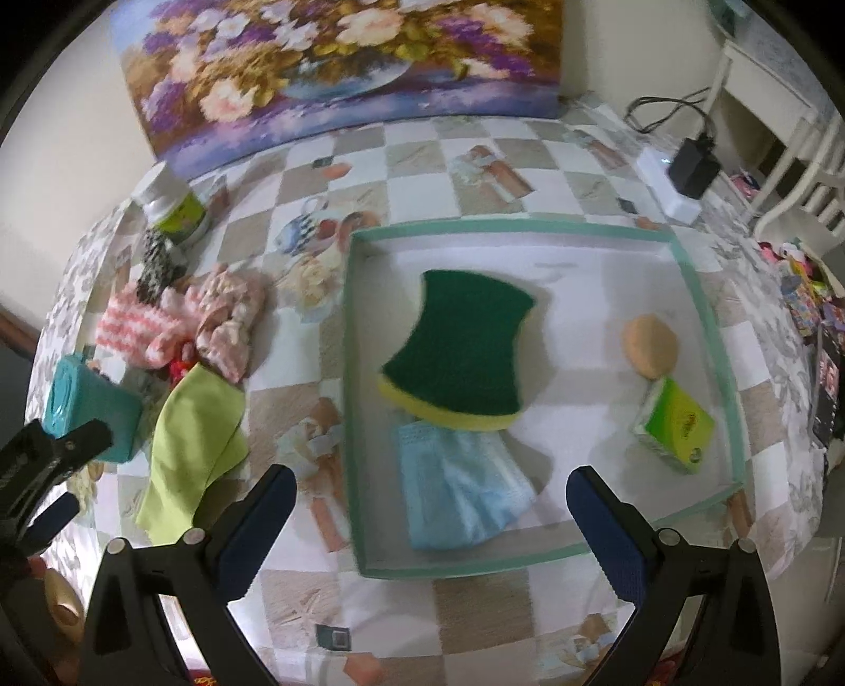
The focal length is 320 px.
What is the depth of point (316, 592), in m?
0.170
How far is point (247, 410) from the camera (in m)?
0.215
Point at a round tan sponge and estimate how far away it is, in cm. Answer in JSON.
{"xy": [650, 338], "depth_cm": 20.5}
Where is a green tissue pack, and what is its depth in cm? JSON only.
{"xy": [679, 422], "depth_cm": 17.3}
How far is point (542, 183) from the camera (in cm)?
27.2
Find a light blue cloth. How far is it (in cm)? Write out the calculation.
Position in the image: (460, 486)
Edges: (401, 489), (523, 473)
Span in the image = √((523 - 401)² + (489 - 473)²) = 123 px
Physical span ≈ 7.0 cm
Distance = focal length × physical span / span in the image = 320 × 7.0 / 123 = 18.2 cm
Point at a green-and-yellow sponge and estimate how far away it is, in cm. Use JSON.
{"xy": [465, 349], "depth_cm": 17.7}
